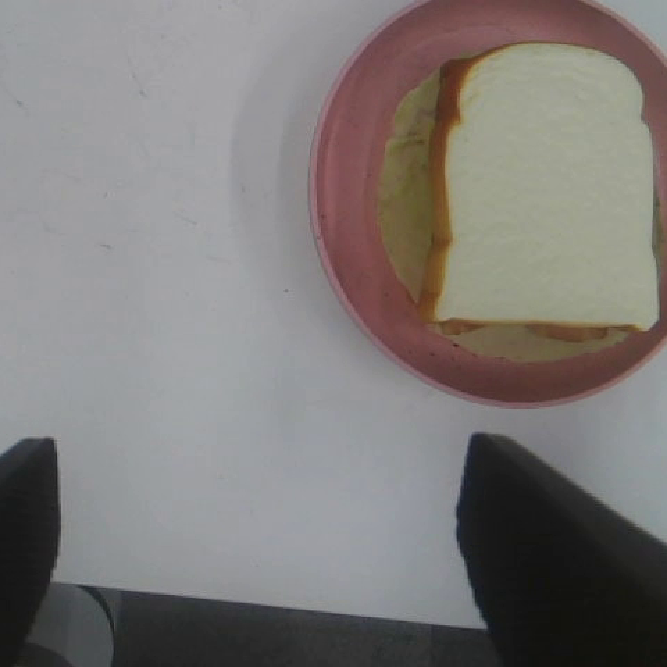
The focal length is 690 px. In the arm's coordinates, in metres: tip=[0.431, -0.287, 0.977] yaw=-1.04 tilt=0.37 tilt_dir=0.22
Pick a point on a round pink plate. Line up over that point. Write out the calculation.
Round pink plate: pixel (352, 209)
Going straight down, the gripper lands at: (195, 364)
Offset right in the image ≈ 0.079 m
Offset up in the image ≈ 0.080 m
Image right, in the arm's axes = (cos(yaw), sin(yaw)) = (cos(-1.04), sin(-1.04)) = (0.506, -0.862)
Image up, in the arm's axes = (-sin(yaw), cos(yaw)) = (0.862, 0.506)
Move = offset right × image right + offset up × image up = 0.079 × (0.506, -0.862) + 0.080 × (0.862, 0.506) = (0.109, -0.028) m
New position = tip + move = (0.431, -0.287) + (0.109, -0.028) = (0.540, -0.315) m
Length of the move = √(0.109² + (-0.028)²) = 0.113 m
Lined up before the move (within 0.02 m)? 0.113 ≥ 0.02, so no
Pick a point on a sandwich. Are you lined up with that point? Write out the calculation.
Sandwich: pixel (544, 186)
Going straight down, the gripper lands at: (195, 364)
Offset right in the image ≈ 0.161 m
Offset up in the image ≈ 0.086 m
Image right, in the arm's axes = (cos(yaw), sin(yaw)) = (cos(-1.04), sin(-1.04)) = (0.506, -0.862)
Image up, in the arm's axes = (-sin(yaw), cos(yaw)) = (0.862, 0.506)
Move = offset right × image right + offset up × image up = 0.161 × (0.506, -0.862) + 0.086 × (0.862, 0.506) = (0.156, -0.095) m
New position = tip + move = (0.431, -0.287) + (0.156, -0.095) = (0.587, -0.382) m
Length of the move = √(0.156² + (-0.095)²) = 0.183 m
Lined up (within 0.02 m)? 0.183 ≥ 0.02, so no
